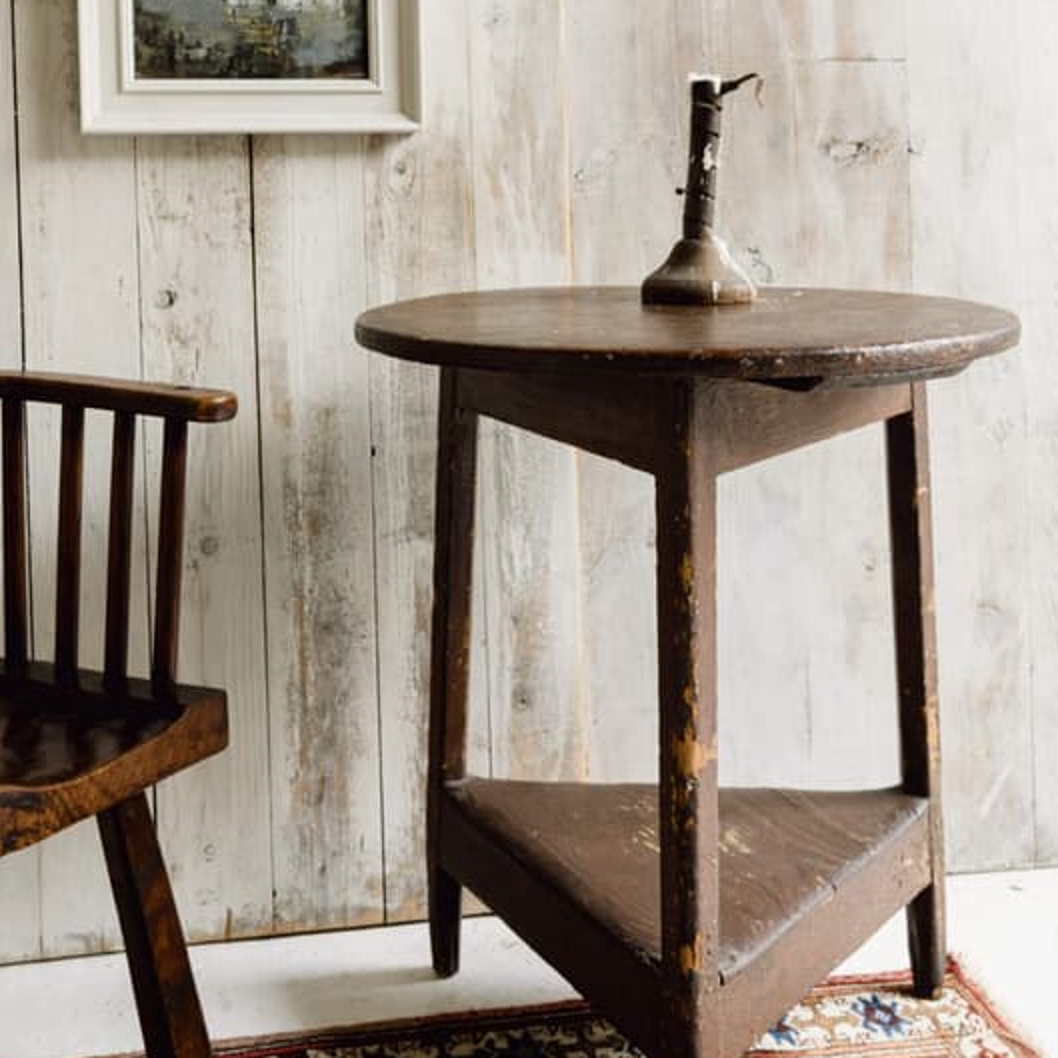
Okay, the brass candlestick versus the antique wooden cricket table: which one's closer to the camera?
the antique wooden cricket table
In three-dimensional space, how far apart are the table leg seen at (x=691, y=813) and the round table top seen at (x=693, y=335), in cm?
34 cm
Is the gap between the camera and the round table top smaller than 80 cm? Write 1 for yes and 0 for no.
0
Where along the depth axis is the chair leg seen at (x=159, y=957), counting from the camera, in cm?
133 cm
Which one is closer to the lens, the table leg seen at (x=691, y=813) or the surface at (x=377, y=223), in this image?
the table leg seen at (x=691, y=813)
